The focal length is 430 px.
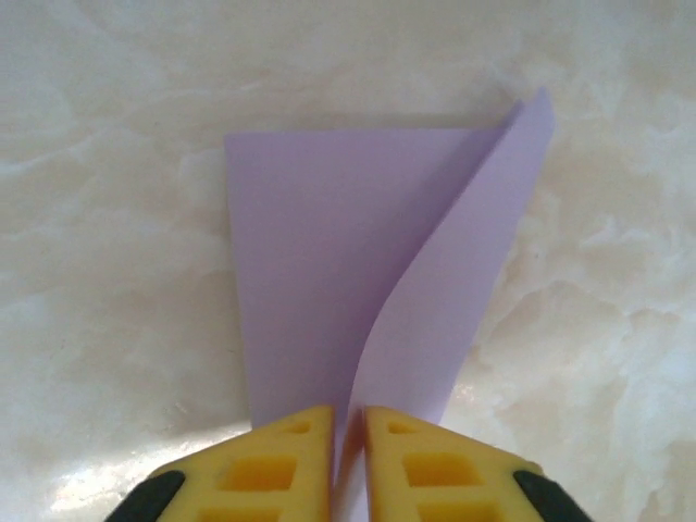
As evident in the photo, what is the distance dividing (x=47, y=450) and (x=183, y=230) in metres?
0.061

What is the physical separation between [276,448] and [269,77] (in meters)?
0.080

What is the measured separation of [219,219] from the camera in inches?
3.98

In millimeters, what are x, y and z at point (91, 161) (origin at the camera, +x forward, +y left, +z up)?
(94, 57, 23)

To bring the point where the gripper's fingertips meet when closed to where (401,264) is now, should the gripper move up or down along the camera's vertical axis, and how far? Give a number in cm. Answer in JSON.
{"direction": "up", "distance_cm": 3.6}

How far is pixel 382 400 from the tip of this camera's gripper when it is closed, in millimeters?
22

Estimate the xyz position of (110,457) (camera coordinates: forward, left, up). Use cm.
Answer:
(10.3, 5.8, -4.7)

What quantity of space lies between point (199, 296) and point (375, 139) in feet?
0.189

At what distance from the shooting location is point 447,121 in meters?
0.110

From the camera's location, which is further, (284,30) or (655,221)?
(655,221)

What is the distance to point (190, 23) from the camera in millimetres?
94

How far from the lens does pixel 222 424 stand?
0.355 feet

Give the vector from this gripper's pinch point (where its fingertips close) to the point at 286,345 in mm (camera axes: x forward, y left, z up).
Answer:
(15, 16, 15)

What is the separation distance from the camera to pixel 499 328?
0.398 ft

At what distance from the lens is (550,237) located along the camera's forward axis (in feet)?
0.397

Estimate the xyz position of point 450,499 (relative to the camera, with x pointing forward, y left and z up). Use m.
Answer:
(0.058, -0.014, -0.032)

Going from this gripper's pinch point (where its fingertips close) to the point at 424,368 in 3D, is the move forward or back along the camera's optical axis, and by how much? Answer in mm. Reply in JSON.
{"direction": "forward", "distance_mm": 22}

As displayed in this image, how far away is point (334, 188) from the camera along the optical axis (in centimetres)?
10.6

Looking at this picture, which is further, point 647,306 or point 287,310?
point 647,306

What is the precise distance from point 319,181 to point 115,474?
8.8cm

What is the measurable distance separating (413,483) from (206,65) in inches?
3.78

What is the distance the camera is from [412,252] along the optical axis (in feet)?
0.366

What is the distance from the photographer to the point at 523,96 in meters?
0.113

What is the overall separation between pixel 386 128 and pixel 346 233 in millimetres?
28

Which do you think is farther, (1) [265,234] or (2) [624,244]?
(2) [624,244]
